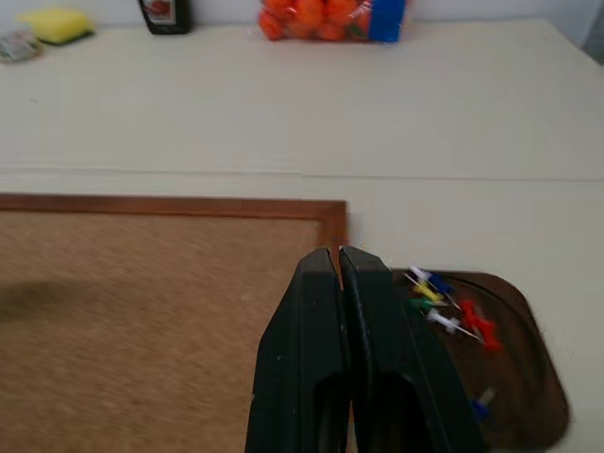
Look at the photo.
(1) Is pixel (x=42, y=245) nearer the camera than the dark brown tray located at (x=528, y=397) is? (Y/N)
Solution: N
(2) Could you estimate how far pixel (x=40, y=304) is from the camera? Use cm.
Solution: Approx. 20.8cm
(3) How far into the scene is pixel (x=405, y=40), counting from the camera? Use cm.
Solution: Approx. 51.7cm
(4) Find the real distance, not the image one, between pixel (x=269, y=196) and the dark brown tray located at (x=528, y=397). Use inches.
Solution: Approx. 7.8in
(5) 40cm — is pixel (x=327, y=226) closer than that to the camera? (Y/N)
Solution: Y
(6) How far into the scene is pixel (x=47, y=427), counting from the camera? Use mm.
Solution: Approx. 160mm
